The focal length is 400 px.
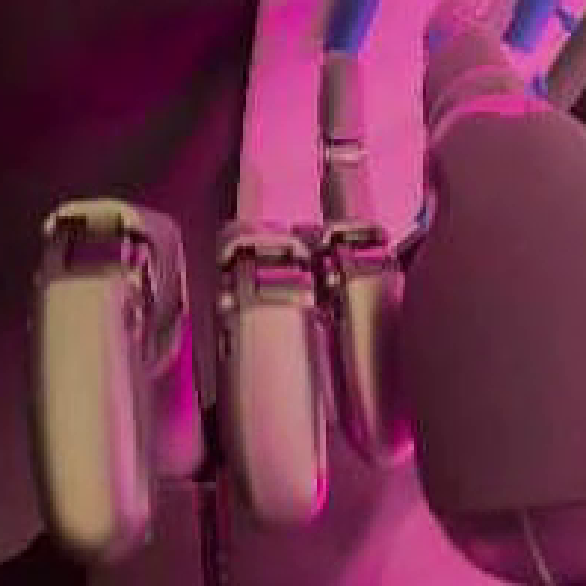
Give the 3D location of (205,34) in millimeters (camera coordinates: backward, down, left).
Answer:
(-119, -64, 32)

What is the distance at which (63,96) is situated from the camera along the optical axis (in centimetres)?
10.8

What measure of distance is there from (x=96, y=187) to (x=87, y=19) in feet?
0.179

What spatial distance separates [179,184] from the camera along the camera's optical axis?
0.540 ft

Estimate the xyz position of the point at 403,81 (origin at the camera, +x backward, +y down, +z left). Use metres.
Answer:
(-0.193, -0.090, -0.057)

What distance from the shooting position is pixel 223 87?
14.0 centimetres

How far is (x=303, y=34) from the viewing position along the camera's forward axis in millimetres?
133

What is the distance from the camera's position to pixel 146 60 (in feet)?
0.377

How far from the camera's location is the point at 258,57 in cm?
13.2

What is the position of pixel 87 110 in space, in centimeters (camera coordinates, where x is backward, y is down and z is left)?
(-11.7, -4.1, 6.8)

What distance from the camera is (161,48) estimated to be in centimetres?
11.5

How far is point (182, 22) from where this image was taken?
0.364 feet

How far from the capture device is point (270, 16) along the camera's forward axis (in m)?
0.120

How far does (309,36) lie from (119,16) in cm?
6.9
